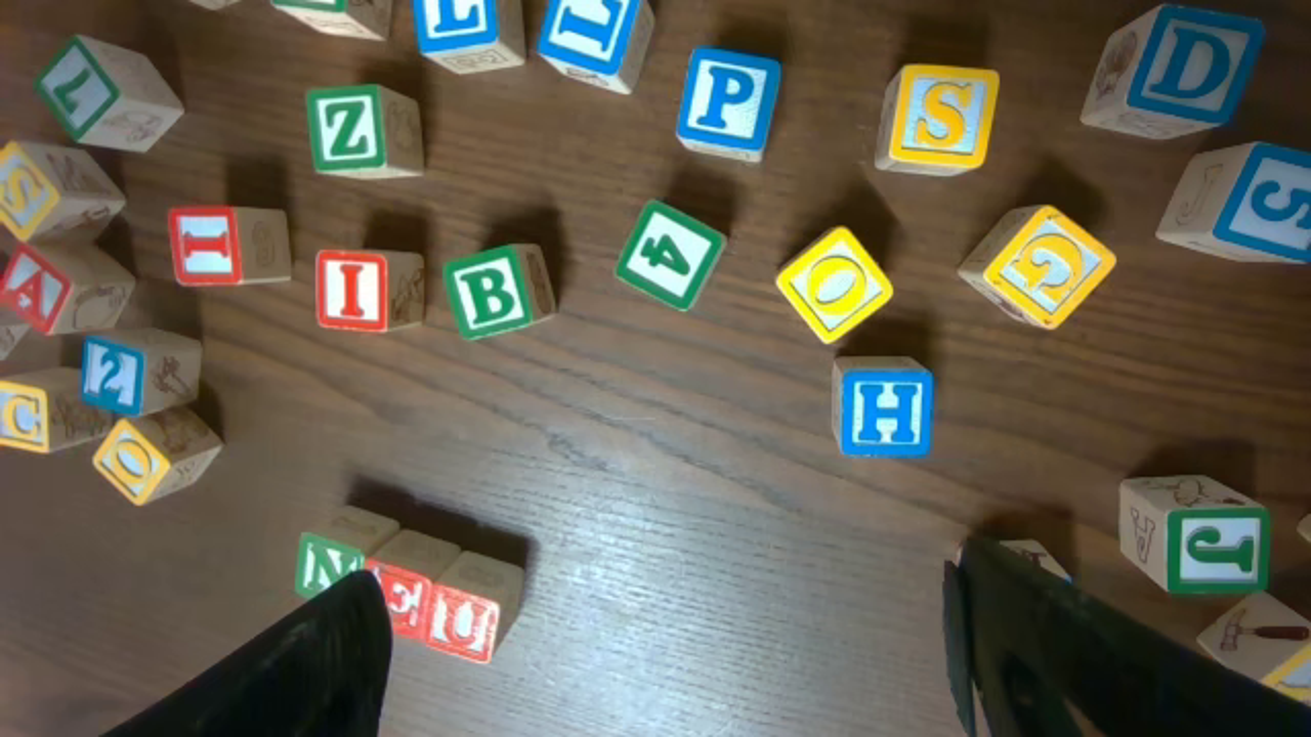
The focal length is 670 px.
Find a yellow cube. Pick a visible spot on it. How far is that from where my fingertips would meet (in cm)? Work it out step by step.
Where the fingertips would meet: pixel (648, 609), depth ~ 9.5 cm
Yellow cube: pixel (1039, 265), depth ~ 21.4 cm
Forward = object depth - fingertip depth = 21.4 - 9.5 = 11.9 cm
Right of the fingertips ~ 12.6 cm
Down from the fingertips ~ -6.7 cm
Straight-line distance = sqrt(forward**2 + right**2 + down**2) = sqrt(11.9**2 + 12.6**2 + (-6.7)**2) = 18.6 cm
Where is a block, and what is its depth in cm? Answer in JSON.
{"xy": [1176, 64], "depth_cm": 19.8}
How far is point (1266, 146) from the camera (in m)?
0.198
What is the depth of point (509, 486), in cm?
29.1
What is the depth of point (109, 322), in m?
0.305
